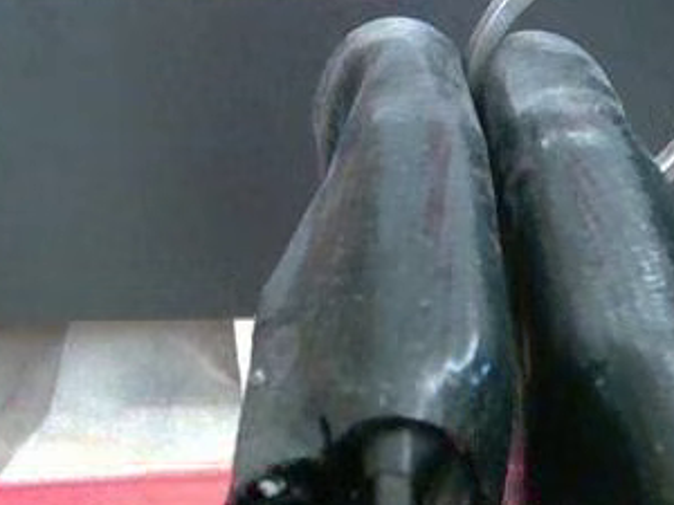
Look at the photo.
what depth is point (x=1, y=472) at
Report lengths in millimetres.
1022 mm.
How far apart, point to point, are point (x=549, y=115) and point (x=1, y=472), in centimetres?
104.4 cm.
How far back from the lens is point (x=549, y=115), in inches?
2.9 in.
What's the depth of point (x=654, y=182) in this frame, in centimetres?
6.5 cm.
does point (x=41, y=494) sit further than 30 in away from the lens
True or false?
False.
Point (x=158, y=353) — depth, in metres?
1.164 m.
